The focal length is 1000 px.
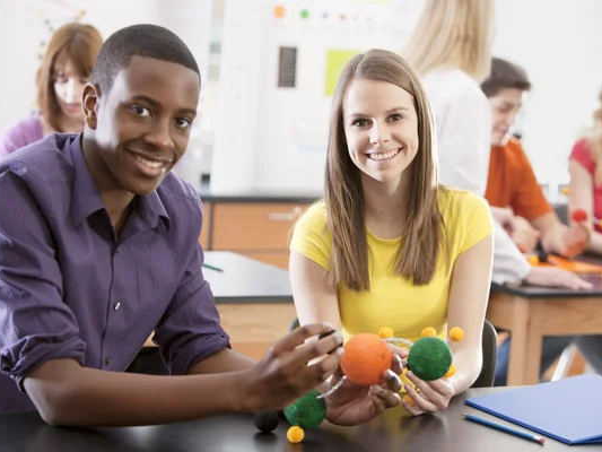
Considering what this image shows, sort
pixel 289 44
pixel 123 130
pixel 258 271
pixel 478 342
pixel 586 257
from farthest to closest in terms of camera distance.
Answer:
pixel 289 44, pixel 586 257, pixel 258 271, pixel 478 342, pixel 123 130

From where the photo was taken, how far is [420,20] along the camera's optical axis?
10.9 ft

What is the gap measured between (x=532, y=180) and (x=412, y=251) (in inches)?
71.8

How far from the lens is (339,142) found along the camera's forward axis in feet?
7.58

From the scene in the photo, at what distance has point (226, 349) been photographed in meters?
1.80

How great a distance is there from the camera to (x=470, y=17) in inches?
127

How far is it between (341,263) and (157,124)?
78 cm

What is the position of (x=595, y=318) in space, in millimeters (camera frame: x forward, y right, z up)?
(3281, 965, -301)

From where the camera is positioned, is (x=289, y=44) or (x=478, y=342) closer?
(x=478, y=342)

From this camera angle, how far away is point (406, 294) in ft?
7.42

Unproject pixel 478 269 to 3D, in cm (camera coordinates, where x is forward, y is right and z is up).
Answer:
(227, 40, -10)

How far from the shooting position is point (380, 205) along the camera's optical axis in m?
2.34

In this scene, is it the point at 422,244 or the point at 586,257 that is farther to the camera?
the point at 586,257

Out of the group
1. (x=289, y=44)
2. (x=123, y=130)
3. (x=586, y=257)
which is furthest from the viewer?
(x=289, y=44)

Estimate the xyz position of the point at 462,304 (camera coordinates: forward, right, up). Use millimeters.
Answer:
(2214, 357, -174)

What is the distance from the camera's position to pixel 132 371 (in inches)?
93.9

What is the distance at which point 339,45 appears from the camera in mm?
5080

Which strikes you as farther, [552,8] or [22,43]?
[552,8]

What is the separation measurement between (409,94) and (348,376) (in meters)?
0.89

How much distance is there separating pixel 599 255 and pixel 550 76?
1806 millimetres

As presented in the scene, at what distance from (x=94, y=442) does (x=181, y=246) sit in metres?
0.42

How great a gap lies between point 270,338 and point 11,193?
5.30 feet

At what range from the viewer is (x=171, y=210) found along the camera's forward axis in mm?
1777
